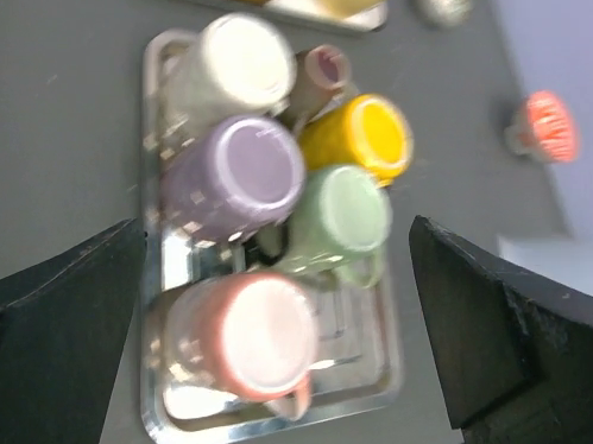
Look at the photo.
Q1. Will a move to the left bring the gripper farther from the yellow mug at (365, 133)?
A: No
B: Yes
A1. B: Yes

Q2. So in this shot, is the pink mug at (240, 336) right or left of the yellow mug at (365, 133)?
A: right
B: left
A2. B: left

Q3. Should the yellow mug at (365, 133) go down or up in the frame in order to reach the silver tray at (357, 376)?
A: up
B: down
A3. B: down

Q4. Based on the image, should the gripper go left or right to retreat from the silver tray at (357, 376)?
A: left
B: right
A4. A: left

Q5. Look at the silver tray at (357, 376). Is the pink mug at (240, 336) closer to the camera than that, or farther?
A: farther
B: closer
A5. B: closer

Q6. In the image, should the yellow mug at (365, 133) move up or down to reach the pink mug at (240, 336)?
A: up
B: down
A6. B: down

